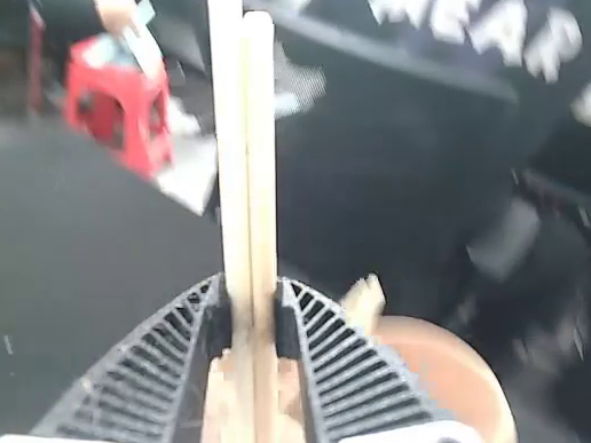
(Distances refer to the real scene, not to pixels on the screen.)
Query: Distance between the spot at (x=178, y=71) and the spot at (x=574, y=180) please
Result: 1221 millimeters.
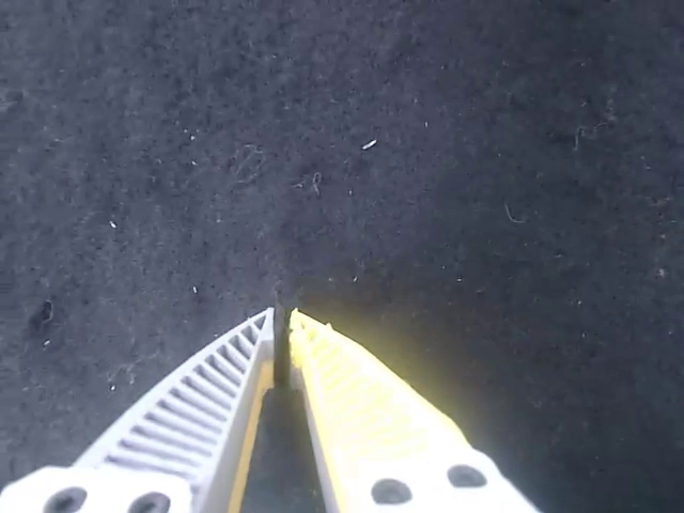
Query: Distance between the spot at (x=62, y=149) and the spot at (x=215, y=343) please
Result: 84 millimeters.
